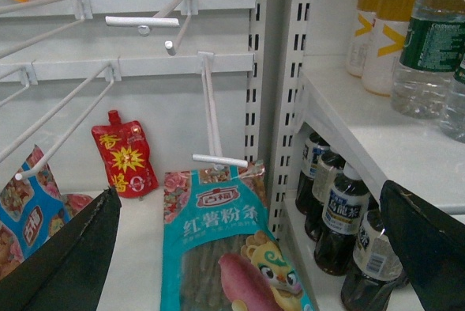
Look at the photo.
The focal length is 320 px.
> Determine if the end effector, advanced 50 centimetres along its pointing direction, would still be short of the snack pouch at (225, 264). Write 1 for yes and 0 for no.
0
